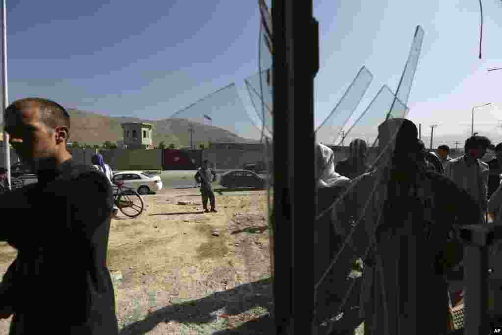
the man in white headscarf at (323, 221) depth:
3.16 m
